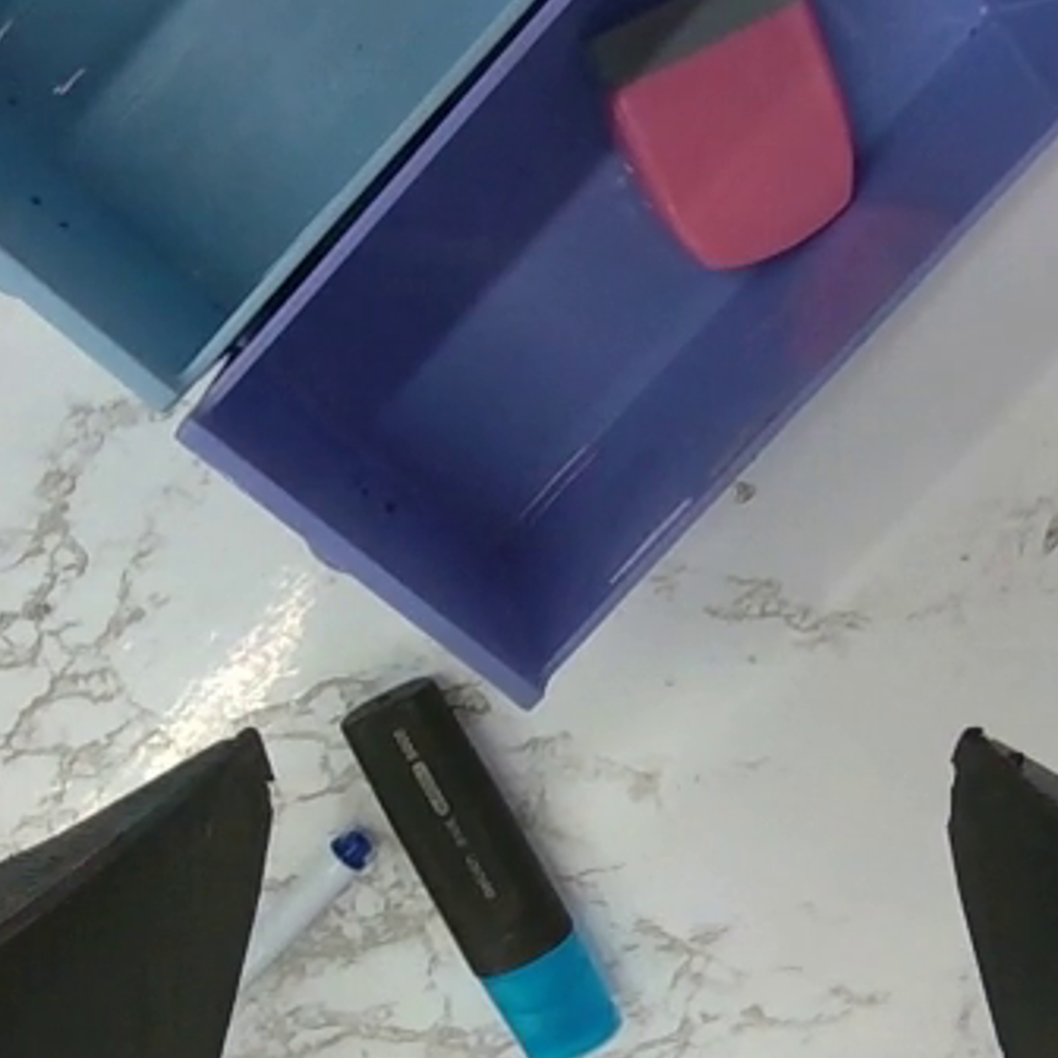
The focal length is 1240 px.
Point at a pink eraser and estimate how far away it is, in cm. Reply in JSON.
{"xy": [728, 111], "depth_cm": 23.5}
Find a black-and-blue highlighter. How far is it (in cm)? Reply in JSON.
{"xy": [477, 867], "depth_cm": 28.9}
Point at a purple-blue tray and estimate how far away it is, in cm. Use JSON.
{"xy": [565, 351], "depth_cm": 26.7}
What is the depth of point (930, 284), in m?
0.28
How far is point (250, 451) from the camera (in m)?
0.19
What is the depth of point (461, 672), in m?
0.29
